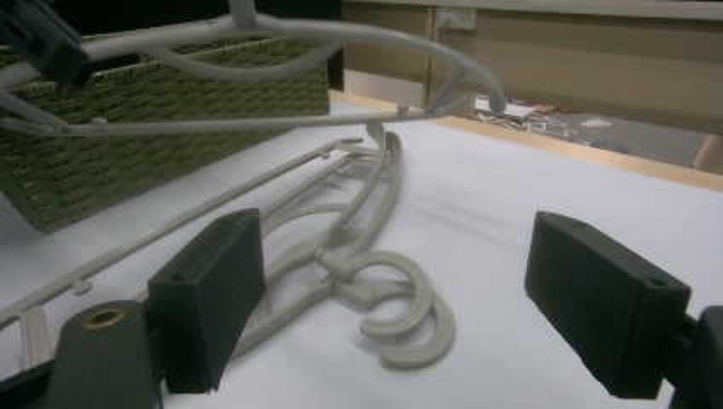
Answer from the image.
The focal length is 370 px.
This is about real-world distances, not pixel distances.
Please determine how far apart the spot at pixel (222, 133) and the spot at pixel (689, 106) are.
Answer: 149.0 centimeters
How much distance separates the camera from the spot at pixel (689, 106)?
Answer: 121.2 centimeters
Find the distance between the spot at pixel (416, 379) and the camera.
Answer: 20.4 centimeters
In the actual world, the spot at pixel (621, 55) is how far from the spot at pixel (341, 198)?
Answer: 129.0 centimeters
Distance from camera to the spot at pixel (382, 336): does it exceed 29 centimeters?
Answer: Nope
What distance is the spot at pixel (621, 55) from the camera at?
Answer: 119.2 centimeters
